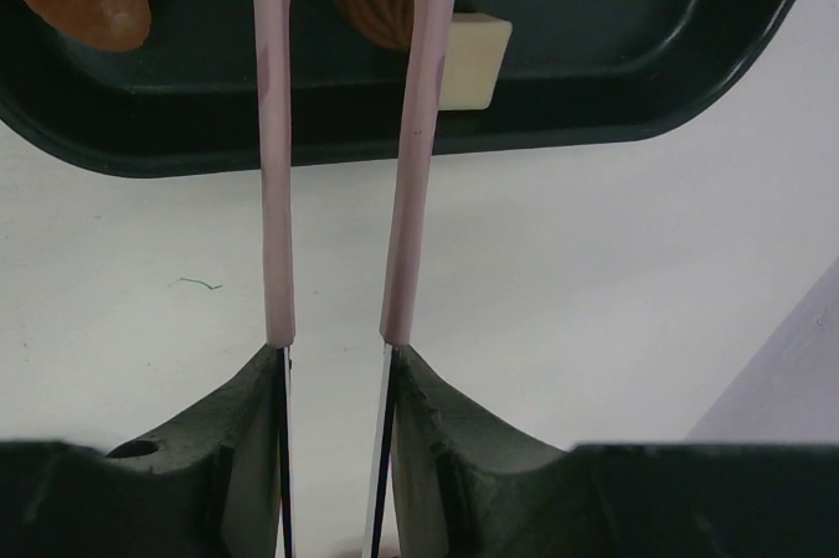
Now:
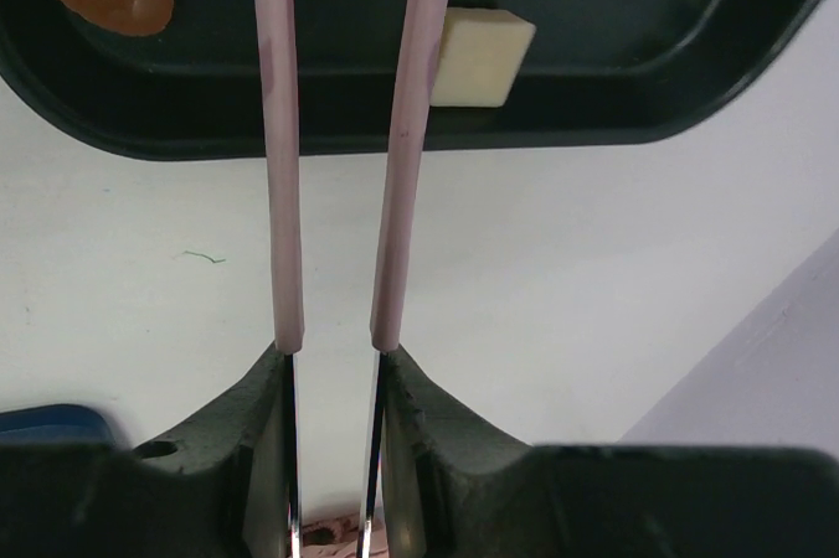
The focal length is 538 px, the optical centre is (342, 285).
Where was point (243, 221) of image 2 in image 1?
[238, 244]
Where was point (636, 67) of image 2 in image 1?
[624, 66]
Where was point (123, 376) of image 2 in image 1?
[127, 414]
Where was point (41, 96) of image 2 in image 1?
[21, 115]
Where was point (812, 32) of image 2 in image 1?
[803, 22]
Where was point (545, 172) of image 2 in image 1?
[544, 180]
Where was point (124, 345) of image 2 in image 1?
[126, 380]
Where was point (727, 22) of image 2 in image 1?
[713, 13]
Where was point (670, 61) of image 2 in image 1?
[659, 57]
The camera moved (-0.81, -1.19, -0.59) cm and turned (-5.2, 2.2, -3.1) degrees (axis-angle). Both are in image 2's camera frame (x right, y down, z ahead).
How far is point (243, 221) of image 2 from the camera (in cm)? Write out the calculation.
Match in image 1: (238, 244)
Lens distortion: small
Without the rotation = (238, 244) rotated by (5.2, -2.2, 3.1) degrees = (219, 188)
Parallax in y = 188 − 221 = -33 px
Pixels from centre = 188 − 285 = -97 px
Depth = (focal length × move down − pixels from centre × move ahead) / parallax = (538 × (-1.19) − (-97) × (-0.59)) / (-33) = (-640.22 − 57.23) / (-33) = -697.45 / (-33) = 21.1 cm
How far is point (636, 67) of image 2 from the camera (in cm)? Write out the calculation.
Match in image 1: (624, 66)
Lens distortion: small
Without the rotation = (624, 66) rotated by (5.2, -2.2, 3.1) degrees = (622, 28)
Parallax in y = 28 − 67 = -39 px
Pixels from centre = 28 − 285 = -257 px
Depth = (focal length × move down − pixels from centre × move ahead) / parallax = (538 × (-1.19) − (-257) × (-0.59)) / (-39) = (-640.22 − 151.63) / (-39) = -791.85 / (-39) = 20.3 cm
